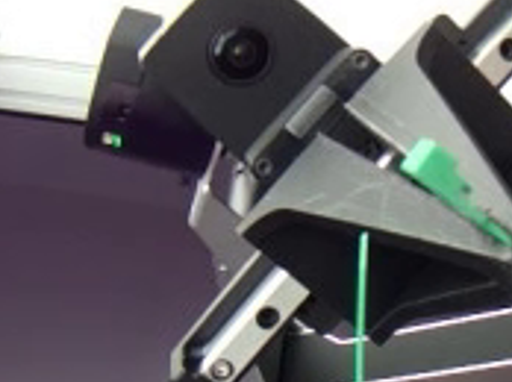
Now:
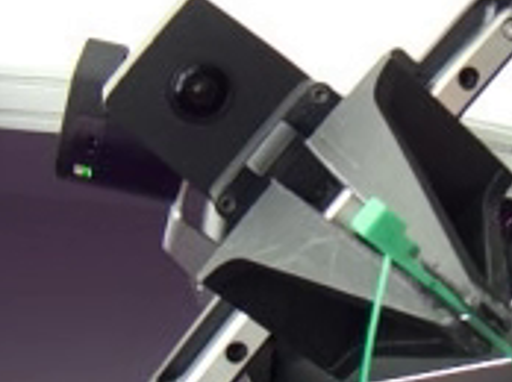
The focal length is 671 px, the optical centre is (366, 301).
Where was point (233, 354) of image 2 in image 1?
[264, 320]
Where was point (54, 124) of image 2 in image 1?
[73, 106]
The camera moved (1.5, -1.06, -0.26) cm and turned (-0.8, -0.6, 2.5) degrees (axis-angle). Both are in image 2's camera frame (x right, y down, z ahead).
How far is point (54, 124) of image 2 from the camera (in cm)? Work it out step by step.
Match in image 1: (73, 106)
Lens distortion: too large to triangulate
Depth ≈ 67.6 cm
